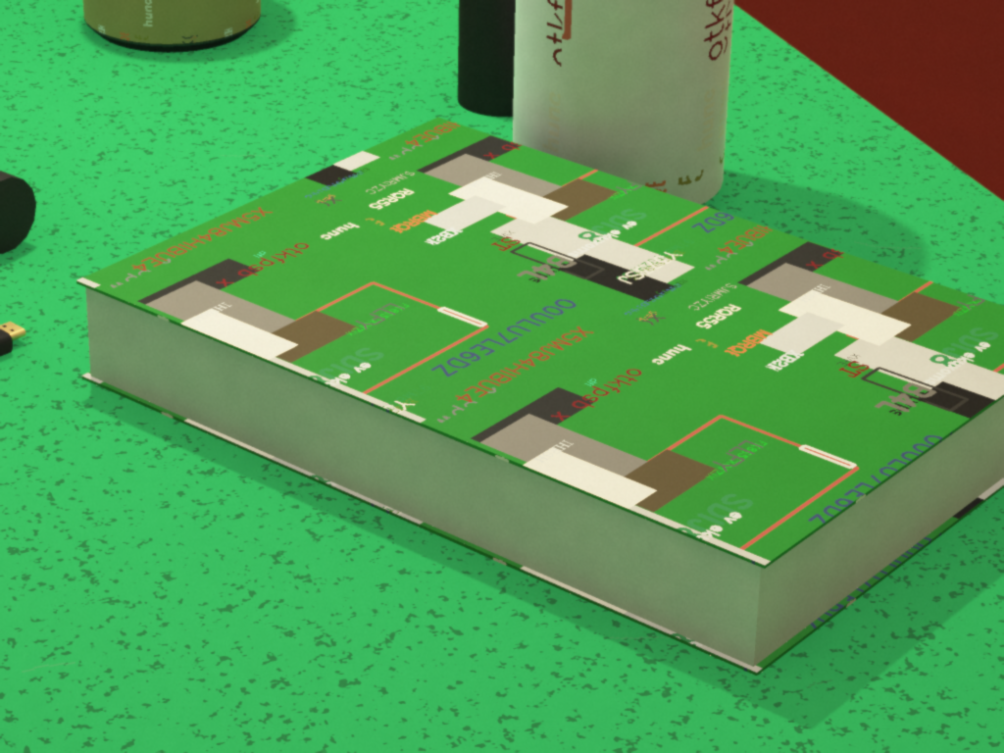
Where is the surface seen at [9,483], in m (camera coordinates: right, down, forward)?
(-0.132, 0.029, 0.747)

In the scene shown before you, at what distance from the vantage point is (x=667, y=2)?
0.858m

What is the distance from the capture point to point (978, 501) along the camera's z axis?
74.7cm

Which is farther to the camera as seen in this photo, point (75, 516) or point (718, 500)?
point (75, 516)

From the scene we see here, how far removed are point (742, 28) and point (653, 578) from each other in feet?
1.373

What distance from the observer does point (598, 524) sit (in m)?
0.691

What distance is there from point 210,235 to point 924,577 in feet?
0.774

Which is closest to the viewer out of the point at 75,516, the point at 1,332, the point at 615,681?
the point at 615,681

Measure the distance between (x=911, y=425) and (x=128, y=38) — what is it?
0.409 m

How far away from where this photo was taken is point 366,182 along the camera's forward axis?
84.9 centimetres

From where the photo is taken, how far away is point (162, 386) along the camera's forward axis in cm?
78.1

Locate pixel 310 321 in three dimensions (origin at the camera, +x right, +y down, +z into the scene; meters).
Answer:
(-0.053, -0.015, 0.766)

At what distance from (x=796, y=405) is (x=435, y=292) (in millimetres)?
114

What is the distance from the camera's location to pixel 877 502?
0.701 metres

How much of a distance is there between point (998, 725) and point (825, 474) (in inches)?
3.11

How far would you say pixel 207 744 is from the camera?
25.36 inches

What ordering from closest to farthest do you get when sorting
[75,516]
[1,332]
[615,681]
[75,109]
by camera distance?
[615,681] < [75,516] < [1,332] < [75,109]

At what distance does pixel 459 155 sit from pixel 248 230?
0.084 m

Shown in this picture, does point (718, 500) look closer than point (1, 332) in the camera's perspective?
Yes

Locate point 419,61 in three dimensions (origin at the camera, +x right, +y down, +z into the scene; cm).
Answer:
(-3.0, -11.5, 102.3)

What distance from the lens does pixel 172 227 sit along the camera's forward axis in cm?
89.2

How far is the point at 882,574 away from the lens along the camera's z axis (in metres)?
0.714

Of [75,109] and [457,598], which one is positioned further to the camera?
[75,109]
